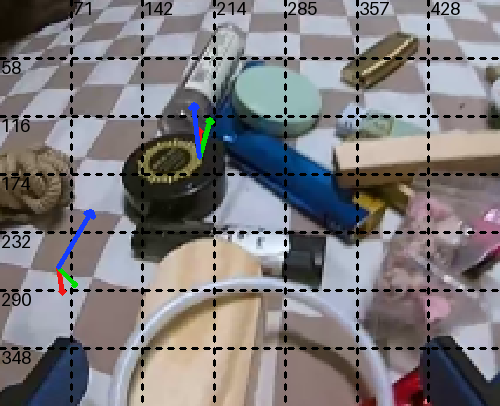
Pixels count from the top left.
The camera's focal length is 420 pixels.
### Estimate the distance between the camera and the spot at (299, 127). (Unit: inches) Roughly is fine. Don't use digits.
nine inches

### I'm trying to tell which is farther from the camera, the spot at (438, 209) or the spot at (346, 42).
the spot at (346, 42)

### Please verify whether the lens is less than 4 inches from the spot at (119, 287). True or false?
false

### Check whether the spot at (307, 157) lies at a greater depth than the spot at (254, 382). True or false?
true

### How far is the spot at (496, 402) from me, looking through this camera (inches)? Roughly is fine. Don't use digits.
three inches

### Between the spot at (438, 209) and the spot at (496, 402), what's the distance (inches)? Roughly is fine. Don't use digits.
three inches

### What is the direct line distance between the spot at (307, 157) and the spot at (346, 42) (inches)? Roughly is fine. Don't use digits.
five inches

